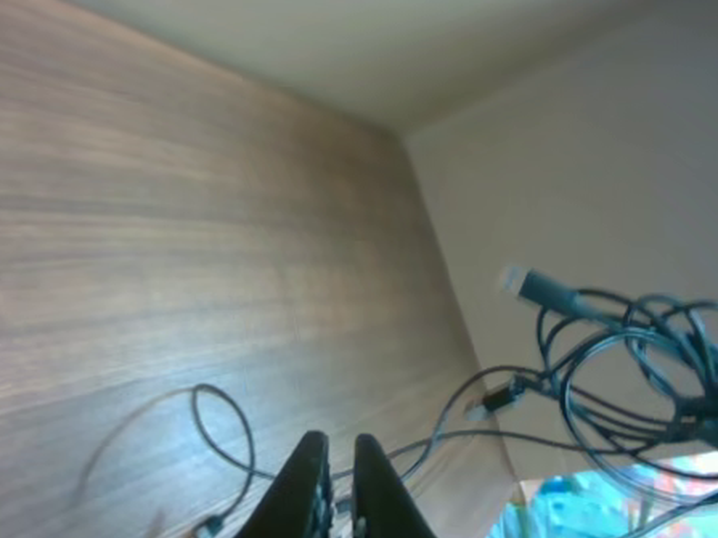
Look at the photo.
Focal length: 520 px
Prompt: Tell me which of the point at (x=74, y=296) and the point at (x=378, y=463) sits nearer to the lens.
[A] the point at (x=74, y=296)
[B] the point at (x=378, y=463)
Response: [B]

Prompt: What depth does the camera see the point at (x=538, y=74) at?
[A] 1040 millimeters
[B] 1471 millimeters
[C] 2082 millimeters
[D] 2946 millimeters
Response: [A]

Prompt: does the point at (x=55, y=479) sit further than 200 millimeters away from the lens
[A] Yes
[B] No
Response: [A]

